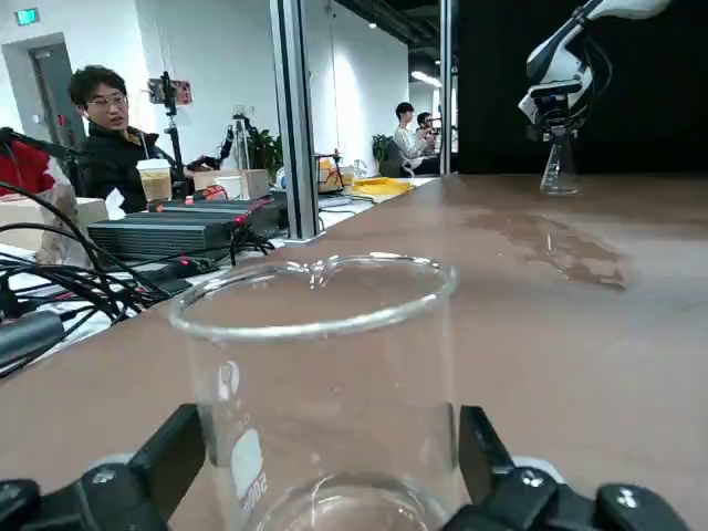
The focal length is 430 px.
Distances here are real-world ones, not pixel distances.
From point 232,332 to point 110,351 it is 31.0 cm.
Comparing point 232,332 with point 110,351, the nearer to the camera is point 232,332.
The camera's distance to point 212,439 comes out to 14.0 cm.
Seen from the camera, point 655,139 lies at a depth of 145.0 cm.
